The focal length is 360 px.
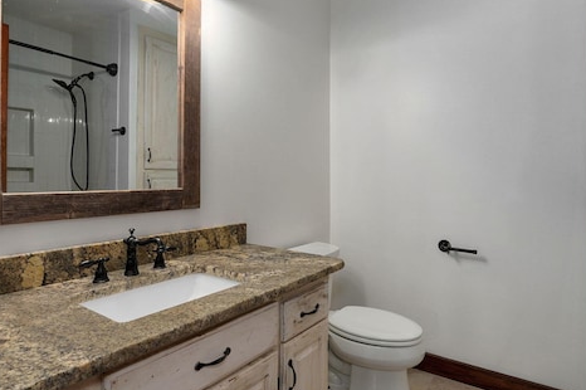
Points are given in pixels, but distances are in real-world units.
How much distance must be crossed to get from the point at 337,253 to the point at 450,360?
35.9 inches

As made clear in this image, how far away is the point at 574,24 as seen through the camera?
1711 mm

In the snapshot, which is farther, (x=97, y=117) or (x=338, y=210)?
(x=338, y=210)

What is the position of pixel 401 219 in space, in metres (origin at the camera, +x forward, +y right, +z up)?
(2.31, 0.70, -0.15)

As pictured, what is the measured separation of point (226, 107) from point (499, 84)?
1485 mm

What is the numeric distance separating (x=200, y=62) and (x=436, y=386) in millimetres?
2154

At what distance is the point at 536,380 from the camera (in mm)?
1906

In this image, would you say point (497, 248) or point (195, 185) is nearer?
point (195, 185)

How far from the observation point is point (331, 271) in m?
1.42

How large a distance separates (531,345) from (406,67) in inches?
68.1

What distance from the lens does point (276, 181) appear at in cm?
210

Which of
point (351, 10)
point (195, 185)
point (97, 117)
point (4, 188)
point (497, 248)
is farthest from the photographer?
point (351, 10)

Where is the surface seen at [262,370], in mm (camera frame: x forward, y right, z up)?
(1188, -95, -555)

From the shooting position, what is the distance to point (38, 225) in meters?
1.21

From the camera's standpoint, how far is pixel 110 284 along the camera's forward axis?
1200 mm

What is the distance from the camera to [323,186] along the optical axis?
2539 mm

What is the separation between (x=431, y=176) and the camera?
2.18 meters

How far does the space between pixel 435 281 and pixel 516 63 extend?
1.32m

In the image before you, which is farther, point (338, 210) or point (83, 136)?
point (338, 210)

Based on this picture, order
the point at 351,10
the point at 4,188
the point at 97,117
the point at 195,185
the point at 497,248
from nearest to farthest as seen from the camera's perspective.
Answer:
1. the point at 4,188
2. the point at 97,117
3. the point at 195,185
4. the point at 497,248
5. the point at 351,10

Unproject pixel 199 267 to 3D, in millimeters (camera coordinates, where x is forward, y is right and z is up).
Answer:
(1418, -353, -273)

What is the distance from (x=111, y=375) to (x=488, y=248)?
191 cm

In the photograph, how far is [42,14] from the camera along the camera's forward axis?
3.93 feet
